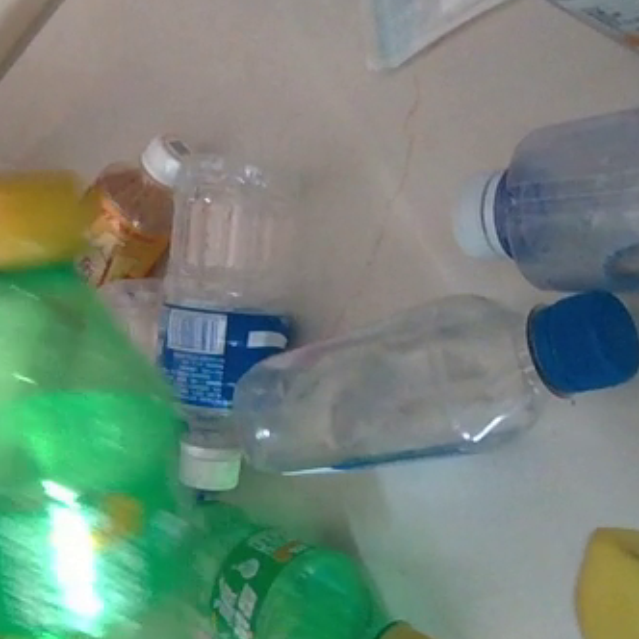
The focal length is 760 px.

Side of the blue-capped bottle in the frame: right.
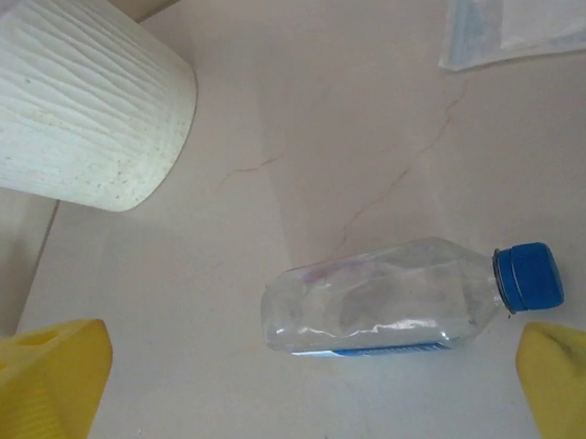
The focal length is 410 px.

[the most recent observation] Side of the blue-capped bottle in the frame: right.
